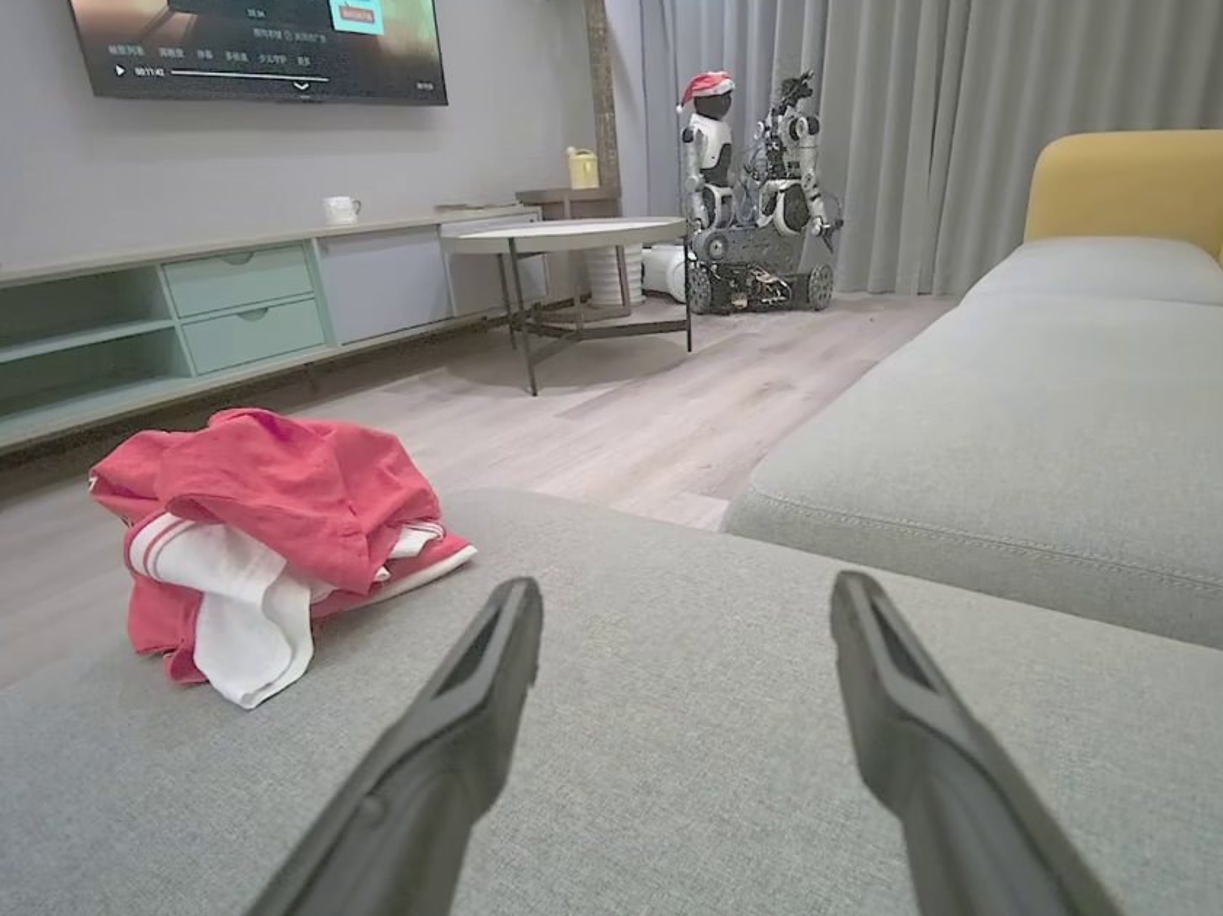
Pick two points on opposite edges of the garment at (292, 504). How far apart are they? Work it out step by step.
Physical span ≈ 19.2 cm
Opposite edges: (128, 618), (391, 436)
Apparent span = √((391 − 128)² + (618 − 436)²) = 320 px
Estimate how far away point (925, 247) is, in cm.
350.6
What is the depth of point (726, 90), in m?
3.401
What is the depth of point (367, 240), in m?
2.278
